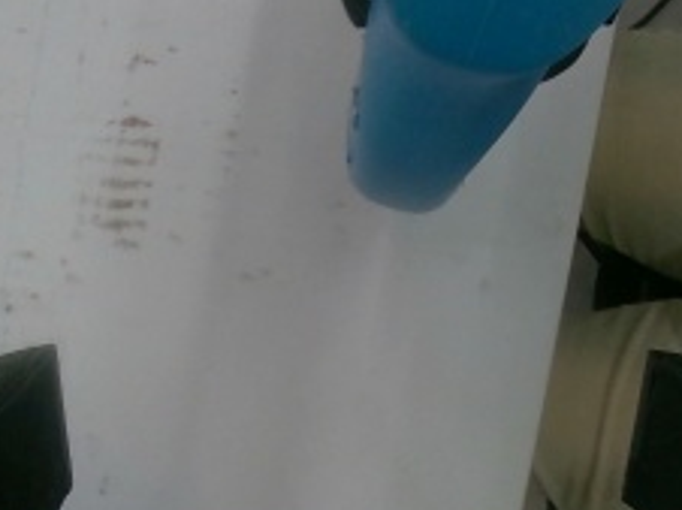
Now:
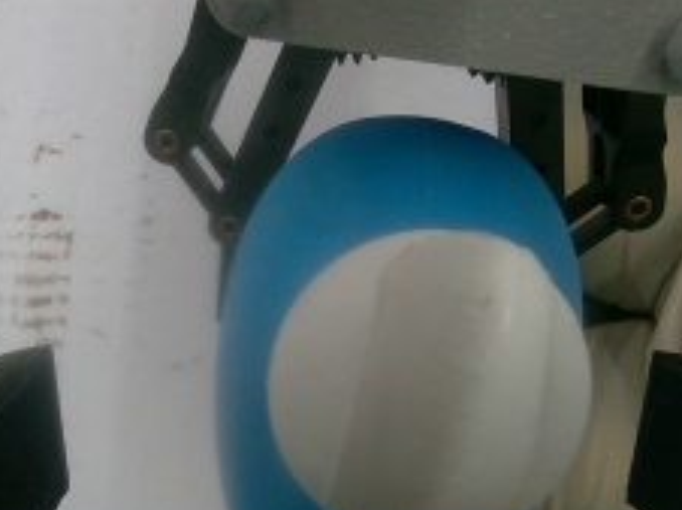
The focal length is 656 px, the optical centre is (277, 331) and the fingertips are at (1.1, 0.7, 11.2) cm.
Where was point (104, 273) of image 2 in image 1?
[185, 181]
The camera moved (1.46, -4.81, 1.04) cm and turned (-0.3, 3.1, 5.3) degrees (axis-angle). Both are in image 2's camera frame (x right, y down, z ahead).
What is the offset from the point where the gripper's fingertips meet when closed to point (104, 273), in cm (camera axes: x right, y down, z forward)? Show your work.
Match in image 1: (185, 181)
Lens distortion: small
Without the rotation = (185, 181) rotated by (0.3, -3.1, -5.3) degrees = (135, 187)
Shift in y = 187 − 273 = -86 px
Pixels from centre = 187 − 331 = -144 px
Depth = (focal length × move down − pixels from centre × move ahead) / shift = (656 × (-4.81) − (-144) × 1.04) / (-86) = (-3155.36 − (-149.76)) / (-86) = -3005.6 / (-86) = 34.9 cm
Right of the camera = (x − centre x) × depth / focal length = (104 − 277) × 34.9 / 656 = -9.2 cm
Down from the camera = (y − centre y) × depth / focal length = (273 − 331) × 34.9 / 656 = -3.1 cm
Offset = (right, down, depth) − fingertips = (-9.2, -3.1, 34.9) − (1.1, 0.7, 11.2) = (-10.3, -3.8, 23.7) cm
Between the fingers? no
